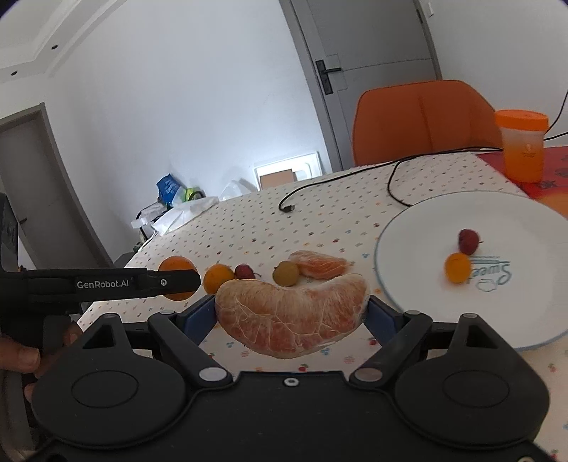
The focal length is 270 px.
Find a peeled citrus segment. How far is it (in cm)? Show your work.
Position in the image: (316, 265)
Opposite edges: (314, 278), (320, 253)
Size in the image = √((320 - 314)² + (278 - 253)²) = 26 px
Physical size ≈ 2.7 cm
Depth = focal length × physical size / size in the image = 270 × 2.7 / 26 = 28.0 cm
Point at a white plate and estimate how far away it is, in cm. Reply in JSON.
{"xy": [506, 226], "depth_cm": 21.0}
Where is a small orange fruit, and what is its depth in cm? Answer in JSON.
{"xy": [458, 265], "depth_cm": 18.7}
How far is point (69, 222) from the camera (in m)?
1.982
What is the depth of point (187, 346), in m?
0.068
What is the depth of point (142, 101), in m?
1.680
